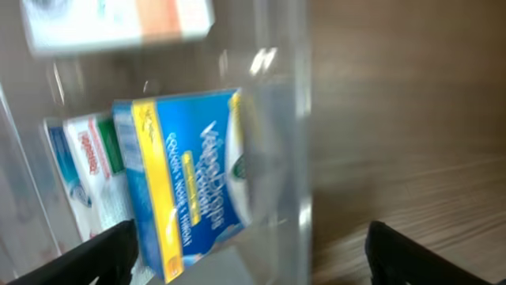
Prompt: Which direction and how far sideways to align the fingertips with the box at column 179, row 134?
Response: About 0.041 m to the left.

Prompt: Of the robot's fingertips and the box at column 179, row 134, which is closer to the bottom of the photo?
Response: The robot's fingertips are closer to the bottom edge than the box at column 179, row 134.

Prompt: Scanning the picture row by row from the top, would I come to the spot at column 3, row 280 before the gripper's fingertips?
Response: No.

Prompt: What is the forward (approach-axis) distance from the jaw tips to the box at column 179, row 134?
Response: Something like 0.062 m.

